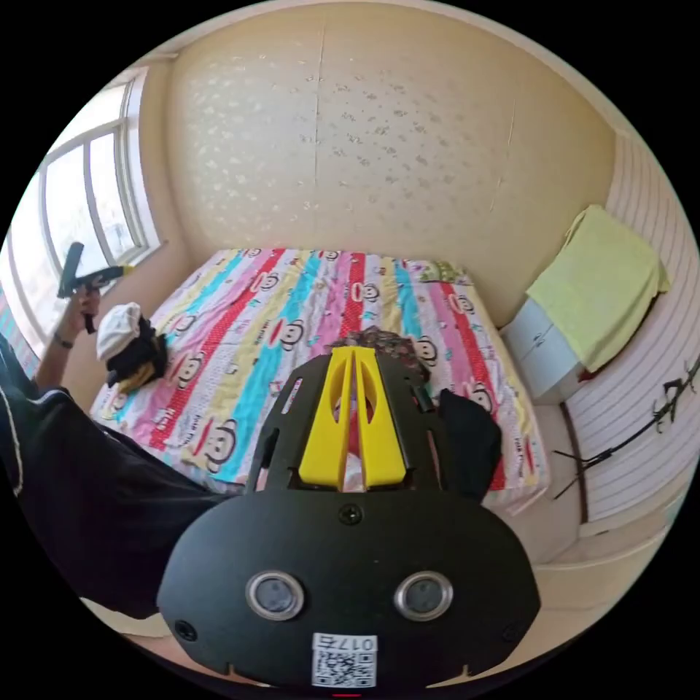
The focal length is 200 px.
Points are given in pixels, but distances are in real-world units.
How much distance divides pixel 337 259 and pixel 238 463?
1480 mm

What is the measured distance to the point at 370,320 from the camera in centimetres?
105.5

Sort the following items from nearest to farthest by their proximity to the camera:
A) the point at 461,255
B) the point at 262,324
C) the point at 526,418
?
the point at 526,418, the point at 262,324, the point at 461,255

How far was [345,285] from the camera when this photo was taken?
1270 mm

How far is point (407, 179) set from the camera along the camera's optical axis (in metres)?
1.07

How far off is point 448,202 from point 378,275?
0.80 meters

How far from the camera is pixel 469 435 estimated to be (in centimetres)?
62.4

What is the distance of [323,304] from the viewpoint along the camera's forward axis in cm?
113.2

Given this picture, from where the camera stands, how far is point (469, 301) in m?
1.20

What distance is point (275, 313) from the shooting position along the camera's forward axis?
1.05 meters

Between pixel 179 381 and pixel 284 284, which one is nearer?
pixel 179 381

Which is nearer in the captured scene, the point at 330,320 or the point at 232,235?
the point at 330,320

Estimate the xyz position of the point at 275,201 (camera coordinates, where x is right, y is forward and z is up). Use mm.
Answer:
(-573, 1270, 1207)

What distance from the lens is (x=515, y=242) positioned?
117.8 cm

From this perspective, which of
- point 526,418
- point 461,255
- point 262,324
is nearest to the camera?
point 526,418

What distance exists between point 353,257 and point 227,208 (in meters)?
1.21

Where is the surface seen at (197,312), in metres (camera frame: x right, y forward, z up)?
(-0.935, 1.038, 0.263)

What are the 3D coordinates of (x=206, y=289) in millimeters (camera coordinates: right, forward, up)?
(-1017, 1200, 465)

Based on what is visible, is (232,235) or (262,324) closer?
(262,324)

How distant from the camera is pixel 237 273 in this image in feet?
4.41

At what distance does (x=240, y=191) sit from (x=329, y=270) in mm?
1056

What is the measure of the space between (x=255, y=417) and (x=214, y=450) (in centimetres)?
19.9

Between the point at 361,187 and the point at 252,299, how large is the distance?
3.595 feet
